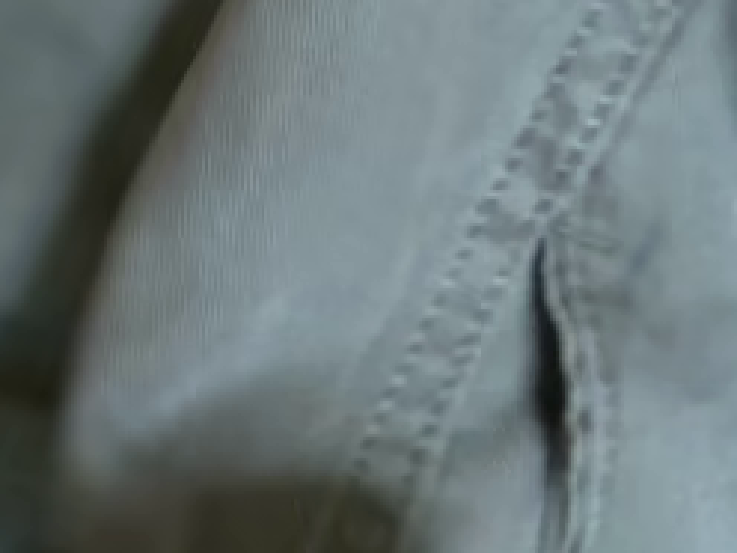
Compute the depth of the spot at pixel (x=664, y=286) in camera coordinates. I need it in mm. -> Approx. 125 millimetres.
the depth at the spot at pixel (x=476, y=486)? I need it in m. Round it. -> Approx. 0.11 metres.
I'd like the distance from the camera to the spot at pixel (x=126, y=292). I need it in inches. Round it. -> Approx. 4 inches.
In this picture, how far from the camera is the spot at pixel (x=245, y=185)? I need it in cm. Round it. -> Approx. 10 centimetres.
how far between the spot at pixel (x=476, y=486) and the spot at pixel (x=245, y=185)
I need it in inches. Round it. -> Approx. 2 inches.
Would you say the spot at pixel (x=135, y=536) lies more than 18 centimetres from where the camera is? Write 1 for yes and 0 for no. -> 0
